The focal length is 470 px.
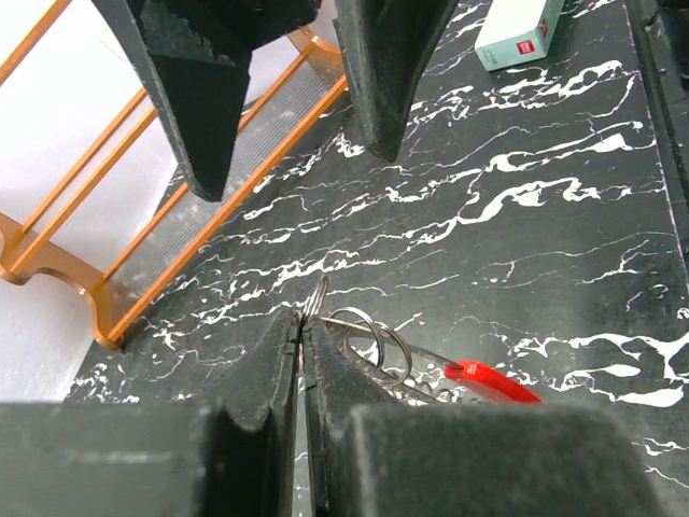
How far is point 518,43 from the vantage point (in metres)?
0.42

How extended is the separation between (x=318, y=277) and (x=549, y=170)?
0.21 m

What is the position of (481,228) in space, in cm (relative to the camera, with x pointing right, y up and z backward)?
(10.2, 2.2, -35.9)

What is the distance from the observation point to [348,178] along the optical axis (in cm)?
50.0

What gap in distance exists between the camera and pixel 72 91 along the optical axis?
73.9 cm

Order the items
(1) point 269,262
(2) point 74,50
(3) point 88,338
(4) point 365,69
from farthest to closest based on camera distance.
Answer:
(2) point 74,50 > (3) point 88,338 > (1) point 269,262 > (4) point 365,69

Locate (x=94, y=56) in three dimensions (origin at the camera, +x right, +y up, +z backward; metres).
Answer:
(-0.440, 0.355, -0.783)

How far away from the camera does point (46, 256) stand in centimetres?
61.4

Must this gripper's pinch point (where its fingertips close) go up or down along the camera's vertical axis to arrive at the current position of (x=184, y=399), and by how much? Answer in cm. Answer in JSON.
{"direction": "down", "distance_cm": 12.1}

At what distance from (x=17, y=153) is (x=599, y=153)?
2.414ft

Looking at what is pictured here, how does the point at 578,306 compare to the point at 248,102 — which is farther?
the point at 248,102

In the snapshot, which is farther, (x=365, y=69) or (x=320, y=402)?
(x=365, y=69)

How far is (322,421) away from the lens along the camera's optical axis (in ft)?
0.13

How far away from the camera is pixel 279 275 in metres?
0.47

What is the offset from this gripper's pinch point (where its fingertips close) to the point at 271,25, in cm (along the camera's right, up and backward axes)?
(-1.5, 11.3, -3.8)

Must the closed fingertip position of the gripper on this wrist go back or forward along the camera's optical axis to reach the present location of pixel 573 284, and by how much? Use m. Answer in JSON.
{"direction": "forward", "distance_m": 0.145}

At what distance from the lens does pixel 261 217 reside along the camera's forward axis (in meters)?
0.56

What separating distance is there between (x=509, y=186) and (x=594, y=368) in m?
0.15

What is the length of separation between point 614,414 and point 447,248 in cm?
16.2

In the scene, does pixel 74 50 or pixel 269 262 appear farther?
pixel 74 50

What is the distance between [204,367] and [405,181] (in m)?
0.27

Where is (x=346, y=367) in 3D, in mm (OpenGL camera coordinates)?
(0, -22, -93)

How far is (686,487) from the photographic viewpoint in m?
0.21

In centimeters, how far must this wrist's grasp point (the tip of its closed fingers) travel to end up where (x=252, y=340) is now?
31.1

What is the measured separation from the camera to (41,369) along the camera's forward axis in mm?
621

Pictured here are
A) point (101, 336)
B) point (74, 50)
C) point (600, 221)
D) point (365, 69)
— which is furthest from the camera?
point (74, 50)

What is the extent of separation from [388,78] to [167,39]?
80 mm
